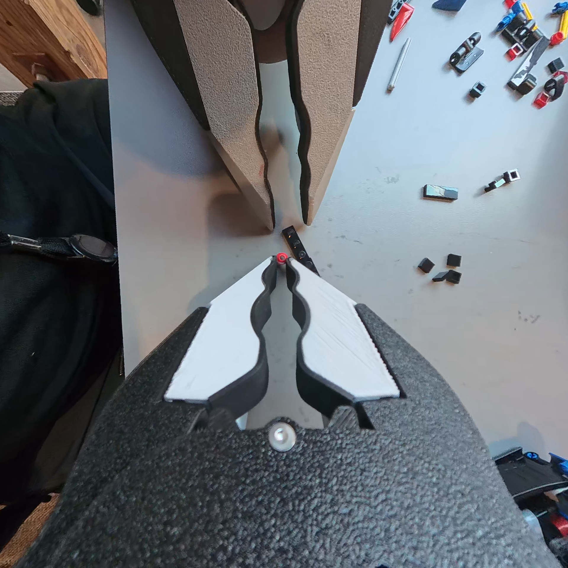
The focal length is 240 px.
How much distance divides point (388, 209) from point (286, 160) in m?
0.078

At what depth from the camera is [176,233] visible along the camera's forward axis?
15.3cm

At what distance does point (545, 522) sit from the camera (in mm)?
143

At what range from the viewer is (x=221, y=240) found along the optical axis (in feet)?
0.509

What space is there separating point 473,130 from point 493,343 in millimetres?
155

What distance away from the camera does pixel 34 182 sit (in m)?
0.170

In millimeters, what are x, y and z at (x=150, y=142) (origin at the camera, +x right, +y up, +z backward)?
(-86, 91, -153)

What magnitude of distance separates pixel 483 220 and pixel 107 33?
0.930 feet

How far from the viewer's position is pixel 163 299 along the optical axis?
150 millimetres

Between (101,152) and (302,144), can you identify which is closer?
(302,144)

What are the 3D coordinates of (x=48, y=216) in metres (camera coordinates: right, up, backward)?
(-0.169, 0.048, -0.170)

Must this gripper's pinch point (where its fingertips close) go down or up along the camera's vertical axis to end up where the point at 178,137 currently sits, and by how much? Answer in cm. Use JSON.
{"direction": "up", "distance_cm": 8.1}

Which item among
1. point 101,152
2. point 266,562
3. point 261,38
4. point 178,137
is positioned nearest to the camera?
point 266,562

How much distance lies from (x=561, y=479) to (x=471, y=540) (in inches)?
6.99

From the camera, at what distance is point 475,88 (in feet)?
0.558

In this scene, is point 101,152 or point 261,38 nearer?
point 261,38

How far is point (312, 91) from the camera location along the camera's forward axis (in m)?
0.103

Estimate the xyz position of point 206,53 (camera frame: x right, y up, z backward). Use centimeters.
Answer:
(-3.0, 8.8, -9.1)

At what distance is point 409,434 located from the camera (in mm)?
56

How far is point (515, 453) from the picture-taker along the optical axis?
163 millimetres

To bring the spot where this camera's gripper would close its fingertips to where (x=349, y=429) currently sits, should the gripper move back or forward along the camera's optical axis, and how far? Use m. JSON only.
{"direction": "back", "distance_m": 0.097}

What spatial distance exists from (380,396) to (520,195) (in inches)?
8.24

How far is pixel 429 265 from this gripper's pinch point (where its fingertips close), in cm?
10.1

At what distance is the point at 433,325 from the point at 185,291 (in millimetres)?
169

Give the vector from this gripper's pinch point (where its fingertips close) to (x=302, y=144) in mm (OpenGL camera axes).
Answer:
(10, 57, 31)

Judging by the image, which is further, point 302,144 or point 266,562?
point 302,144

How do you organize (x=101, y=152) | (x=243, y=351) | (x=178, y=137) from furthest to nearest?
(x=101, y=152) → (x=178, y=137) → (x=243, y=351)
